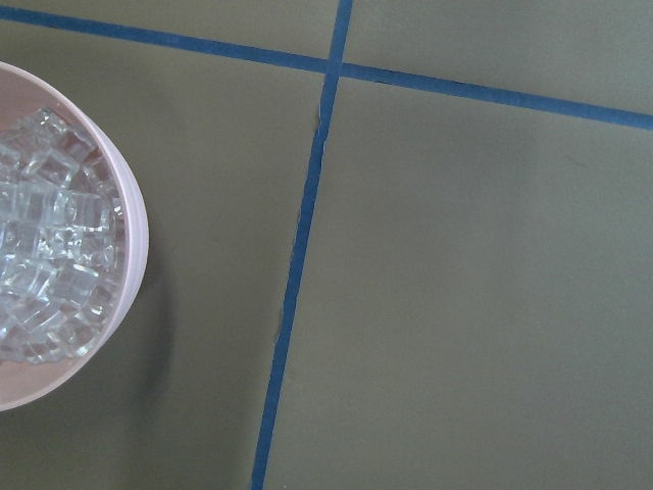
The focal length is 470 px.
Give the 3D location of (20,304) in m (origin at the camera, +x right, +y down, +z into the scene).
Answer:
(-0.197, 0.039, 0.302)

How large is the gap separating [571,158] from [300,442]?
0.288m

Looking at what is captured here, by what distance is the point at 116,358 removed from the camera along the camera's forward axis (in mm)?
358

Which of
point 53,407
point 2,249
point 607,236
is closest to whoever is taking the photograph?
point 2,249

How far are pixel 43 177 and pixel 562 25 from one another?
36.9cm

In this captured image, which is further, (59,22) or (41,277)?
(59,22)

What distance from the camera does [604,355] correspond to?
343 mm

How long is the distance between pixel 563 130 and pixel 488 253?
0.103 meters

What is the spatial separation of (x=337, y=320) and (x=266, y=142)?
0.463 feet

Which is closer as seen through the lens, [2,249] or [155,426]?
[2,249]

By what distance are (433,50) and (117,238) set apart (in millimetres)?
253

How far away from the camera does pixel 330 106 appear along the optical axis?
0.344 metres

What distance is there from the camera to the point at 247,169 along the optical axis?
348 millimetres

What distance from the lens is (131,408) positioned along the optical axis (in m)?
0.359

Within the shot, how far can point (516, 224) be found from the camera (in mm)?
342

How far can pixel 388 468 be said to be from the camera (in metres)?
0.353

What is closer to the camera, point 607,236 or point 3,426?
point 607,236

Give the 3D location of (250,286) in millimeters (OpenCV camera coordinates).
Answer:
(-58, 32, 352)

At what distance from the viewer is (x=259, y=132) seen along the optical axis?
0.347 meters

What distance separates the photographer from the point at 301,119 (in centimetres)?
34.5

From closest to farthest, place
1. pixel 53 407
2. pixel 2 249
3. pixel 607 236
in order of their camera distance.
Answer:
pixel 2 249 < pixel 607 236 < pixel 53 407

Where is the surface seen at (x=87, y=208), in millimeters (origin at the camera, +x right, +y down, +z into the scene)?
(-155, -22, 303)

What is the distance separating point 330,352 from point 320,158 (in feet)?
0.472
